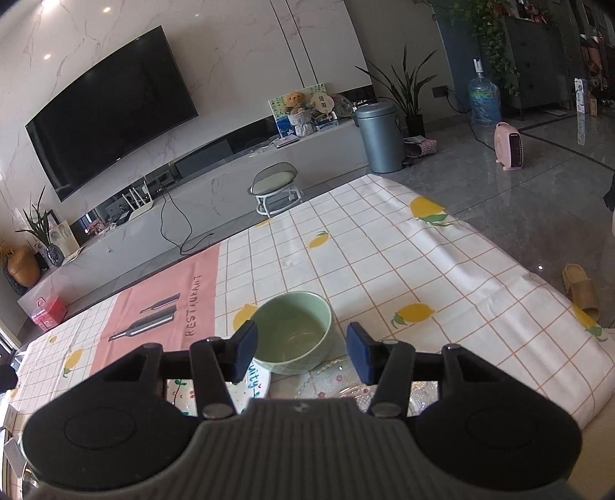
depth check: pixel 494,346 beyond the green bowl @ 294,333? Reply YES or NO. NO.
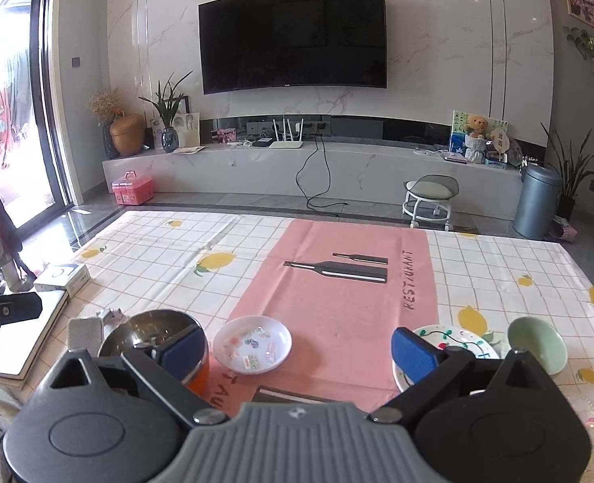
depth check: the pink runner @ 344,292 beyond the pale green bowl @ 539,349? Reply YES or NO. YES.
